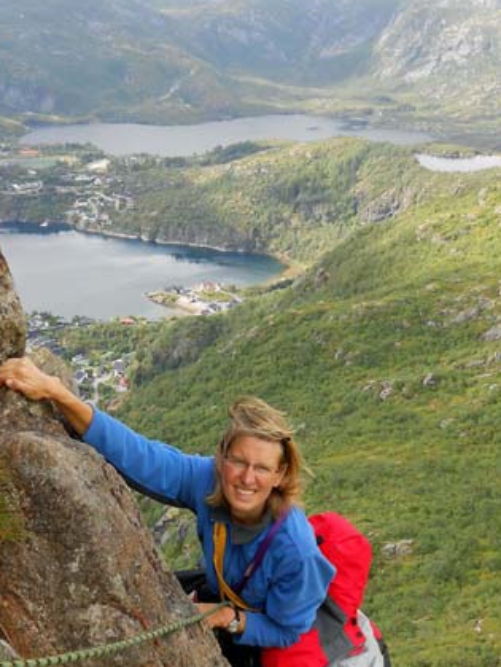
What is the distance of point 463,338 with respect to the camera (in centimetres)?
7788

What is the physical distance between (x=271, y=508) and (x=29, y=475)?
76.0 inches

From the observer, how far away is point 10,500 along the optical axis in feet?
18.0

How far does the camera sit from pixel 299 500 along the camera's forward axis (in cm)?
605

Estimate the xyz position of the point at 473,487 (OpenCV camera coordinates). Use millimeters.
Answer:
(14602, 10128, 46598)

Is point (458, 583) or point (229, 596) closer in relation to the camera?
point (229, 596)

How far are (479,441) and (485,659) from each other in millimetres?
29897

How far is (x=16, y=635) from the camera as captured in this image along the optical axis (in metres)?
5.13

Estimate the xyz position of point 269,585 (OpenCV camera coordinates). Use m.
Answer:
(0.16, 2.10, 5.93)

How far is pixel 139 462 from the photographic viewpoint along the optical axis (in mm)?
6566

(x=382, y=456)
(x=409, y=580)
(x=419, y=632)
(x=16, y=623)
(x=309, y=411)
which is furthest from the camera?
(x=309, y=411)

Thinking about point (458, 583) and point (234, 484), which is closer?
point (234, 484)

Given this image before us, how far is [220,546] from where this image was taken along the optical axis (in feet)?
19.8

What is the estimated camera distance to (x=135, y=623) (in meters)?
5.51

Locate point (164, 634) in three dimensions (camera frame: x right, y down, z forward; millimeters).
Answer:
(-679, 2379, 5622)

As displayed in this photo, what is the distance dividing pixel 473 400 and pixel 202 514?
59.7 metres

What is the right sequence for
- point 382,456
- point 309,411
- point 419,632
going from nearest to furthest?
point 419,632, point 382,456, point 309,411

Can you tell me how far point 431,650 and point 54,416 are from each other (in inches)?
1030

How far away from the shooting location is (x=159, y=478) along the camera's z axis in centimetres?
659

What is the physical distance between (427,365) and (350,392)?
869 centimetres

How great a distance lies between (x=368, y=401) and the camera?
7186 cm

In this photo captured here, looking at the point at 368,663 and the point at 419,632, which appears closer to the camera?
the point at 368,663

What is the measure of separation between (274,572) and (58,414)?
244 cm
